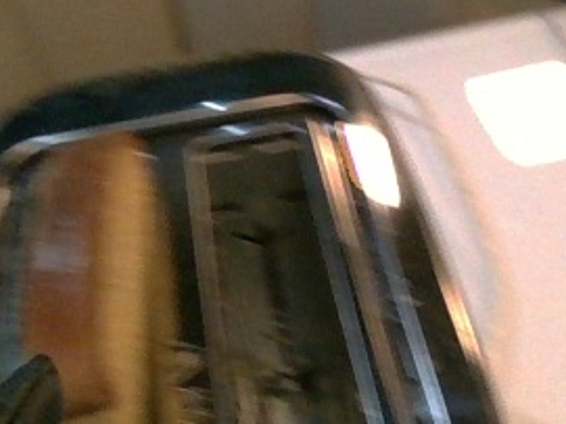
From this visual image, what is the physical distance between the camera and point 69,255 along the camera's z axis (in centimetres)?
20.4

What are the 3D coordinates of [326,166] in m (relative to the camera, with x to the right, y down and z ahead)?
(0.015, -0.015, 0.277)

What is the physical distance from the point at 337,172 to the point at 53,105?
111 millimetres

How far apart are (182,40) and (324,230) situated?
1.857 ft

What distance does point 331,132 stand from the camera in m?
0.285

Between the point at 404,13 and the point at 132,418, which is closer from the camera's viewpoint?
the point at 132,418

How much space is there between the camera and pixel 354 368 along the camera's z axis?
235 mm

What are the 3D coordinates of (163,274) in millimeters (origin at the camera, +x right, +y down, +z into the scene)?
(-34, 18, 246)

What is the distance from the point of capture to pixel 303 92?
29.6 centimetres

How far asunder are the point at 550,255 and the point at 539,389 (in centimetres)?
9.2

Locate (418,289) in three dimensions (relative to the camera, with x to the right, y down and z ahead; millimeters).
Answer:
(39, 22, 235)

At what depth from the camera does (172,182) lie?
0.277 m

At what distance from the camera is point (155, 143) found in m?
0.290

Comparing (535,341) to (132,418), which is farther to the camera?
(535,341)

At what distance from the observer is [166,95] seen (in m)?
0.304

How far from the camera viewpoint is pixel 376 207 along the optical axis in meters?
0.259

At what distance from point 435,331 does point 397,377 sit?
1.8cm

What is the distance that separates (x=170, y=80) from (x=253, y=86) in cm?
3.3

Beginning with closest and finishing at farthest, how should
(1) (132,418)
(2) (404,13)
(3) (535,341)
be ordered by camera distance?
(1) (132,418) → (3) (535,341) → (2) (404,13)

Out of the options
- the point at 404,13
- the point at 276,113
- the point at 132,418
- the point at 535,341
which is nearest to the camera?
the point at 132,418

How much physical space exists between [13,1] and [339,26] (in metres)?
0.282

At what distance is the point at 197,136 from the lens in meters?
0.290

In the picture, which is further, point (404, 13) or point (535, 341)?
point (404, 13)
